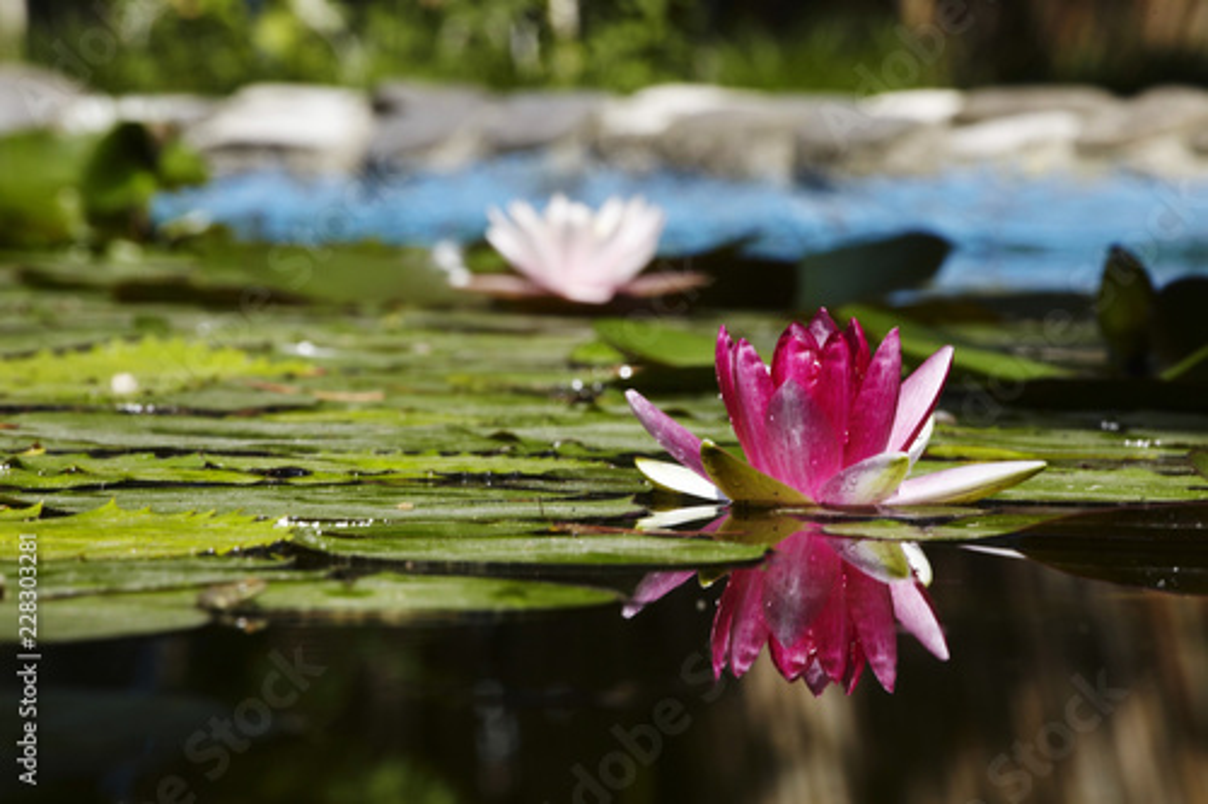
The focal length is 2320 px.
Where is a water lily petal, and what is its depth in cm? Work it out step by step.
Pixel: (965, 484)
Edge pixels: (885, 500), (1047, 464)
Size in pixels = √((1047 − 885)² + (500 − 464)²) = 166 px
Real size ≈ 4.9 cm
Depth = focal length × real size ÷ size in pixels = 2320 × 4.9 ÷ 166 = 68.5 cm
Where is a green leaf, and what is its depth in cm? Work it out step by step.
Pixel: (530, 551)
Edge pixels: (298, 542), (762, 551)
Size in pixels = √((762 − 298)² + (551 − 542)²) = 464 px
Real size ≈ 12.7 cm
Depth = focal length × real size ÷ size in pixels = 2320 × 12.7 ÷ 464 = 63.5 cm
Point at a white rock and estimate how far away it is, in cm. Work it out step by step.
Pixel: (288, 129)
Edge pixels: (187, 134), (370, 126)
Size in pixels = √((370 − 187)² + (134 − 126)²) = 183 px
Real size ≈ 27.1 cm
Depth = focal length × real size ÷ size in pixels = 2320 × 27.1 ÷ 183 = 343.6 cm
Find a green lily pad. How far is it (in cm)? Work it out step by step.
Pixel: (421, 597)
Edge pixels: (247, 607), (614, 592)
Size in pixels = √((614 − 247)² + (607 − 592)²) = 367 px
Real size ≈ 9.3 cm
Depth = focal length × real size ÷ size in pixels = 2320 × 9.3 ÷ 367 = 58.8 cm
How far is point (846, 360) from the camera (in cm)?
66.9
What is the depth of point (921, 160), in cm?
335.5
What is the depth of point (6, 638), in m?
0.55
